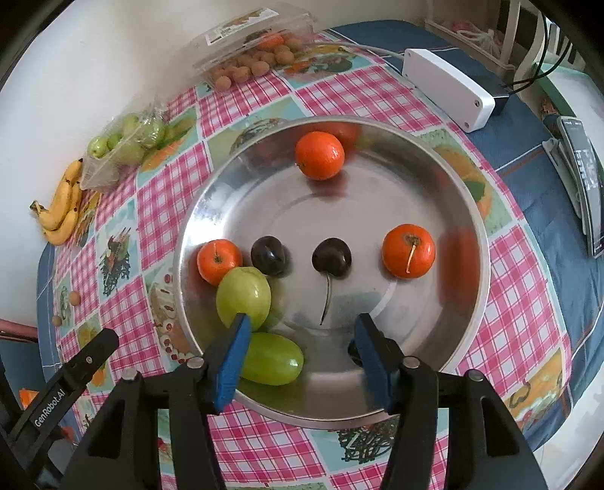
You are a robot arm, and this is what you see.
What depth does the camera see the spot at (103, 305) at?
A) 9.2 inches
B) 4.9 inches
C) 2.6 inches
A)
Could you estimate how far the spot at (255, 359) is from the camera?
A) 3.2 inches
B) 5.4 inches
B)
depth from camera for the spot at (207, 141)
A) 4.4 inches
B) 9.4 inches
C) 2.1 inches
B)
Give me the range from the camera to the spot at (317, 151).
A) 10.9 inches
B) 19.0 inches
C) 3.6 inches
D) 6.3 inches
D)
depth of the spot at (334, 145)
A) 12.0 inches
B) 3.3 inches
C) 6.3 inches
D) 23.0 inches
C)
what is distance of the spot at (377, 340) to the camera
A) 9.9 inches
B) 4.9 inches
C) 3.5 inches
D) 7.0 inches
C)
